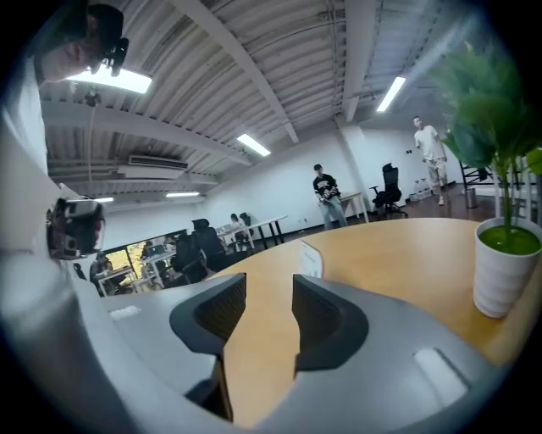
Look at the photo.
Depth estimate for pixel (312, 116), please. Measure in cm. 296.8 cm
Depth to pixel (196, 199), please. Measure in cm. 532.1 cm
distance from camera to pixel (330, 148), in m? 3.396 m
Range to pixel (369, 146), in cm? 292.3 cm
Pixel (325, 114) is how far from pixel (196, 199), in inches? 231.5 in
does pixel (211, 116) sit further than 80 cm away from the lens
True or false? true
